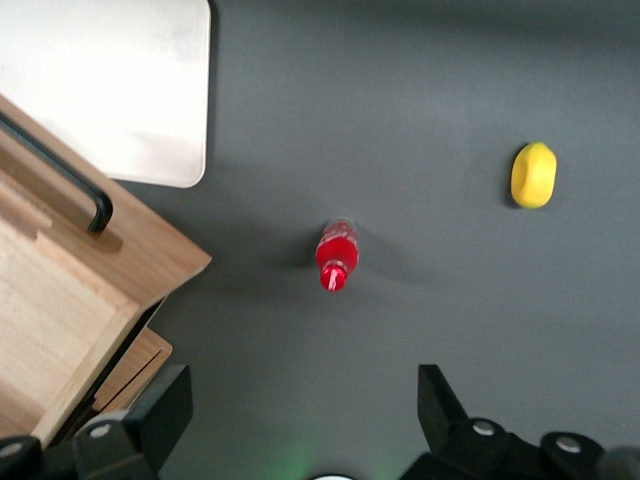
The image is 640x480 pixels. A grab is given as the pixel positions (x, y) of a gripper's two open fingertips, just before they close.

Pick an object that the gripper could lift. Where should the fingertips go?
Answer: [[504, 180], [557, 172]]

